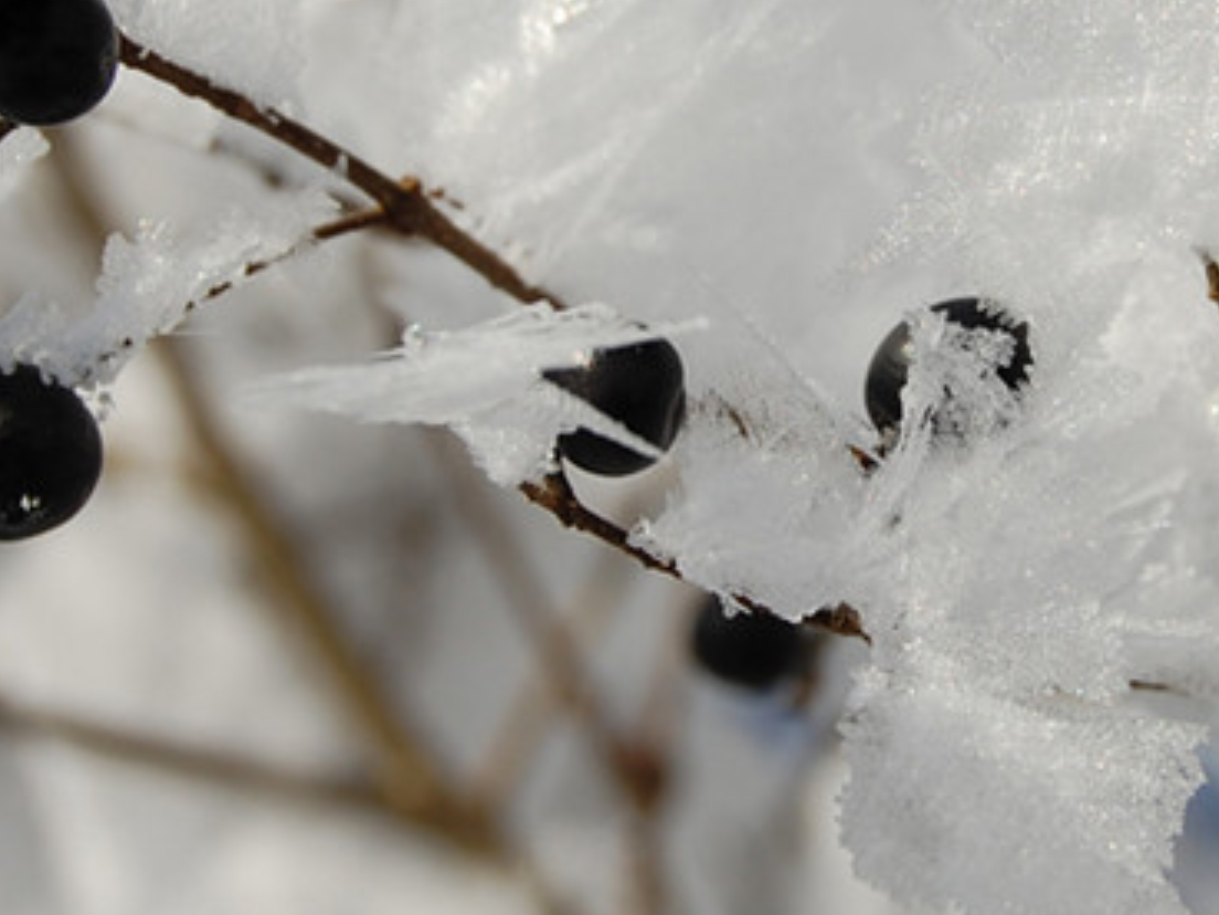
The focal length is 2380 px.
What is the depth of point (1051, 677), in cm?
9.6
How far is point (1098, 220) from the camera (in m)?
0.10
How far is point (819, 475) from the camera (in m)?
0.10
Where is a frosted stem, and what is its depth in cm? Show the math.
Position in the image: (342, 167)
Opposite edges: (120, 34), (564, 303)
Apparent size = sqrt((564 - 120)^2 + (303 - 34)^2) = 519 px
Actual size: about 2.2 cm
Distance from the camera = focal length * actual size / apparent size = 2380 * 2.2 / 519 = 10.1 cm
